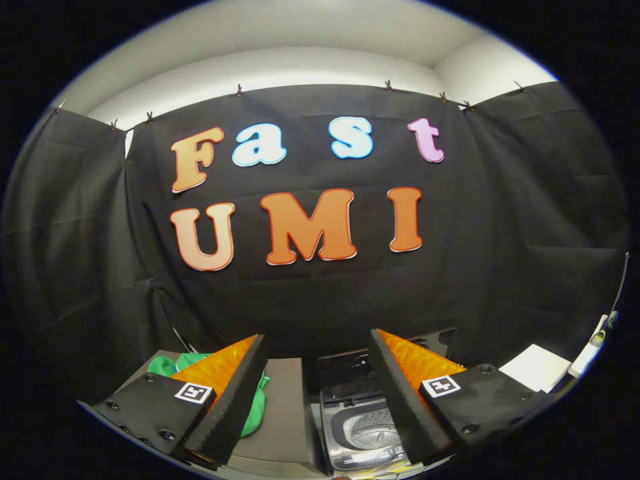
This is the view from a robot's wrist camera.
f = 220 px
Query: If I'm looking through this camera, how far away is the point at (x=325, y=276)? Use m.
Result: 0.949m
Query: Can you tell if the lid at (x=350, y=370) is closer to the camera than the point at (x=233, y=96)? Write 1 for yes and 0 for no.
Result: 1
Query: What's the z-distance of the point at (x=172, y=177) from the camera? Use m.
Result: 0.887m
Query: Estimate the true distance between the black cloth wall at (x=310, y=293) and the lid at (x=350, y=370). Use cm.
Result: 51.7cm
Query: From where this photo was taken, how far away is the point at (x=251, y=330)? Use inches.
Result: 37.9in
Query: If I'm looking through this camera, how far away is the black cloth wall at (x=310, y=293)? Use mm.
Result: 950mm
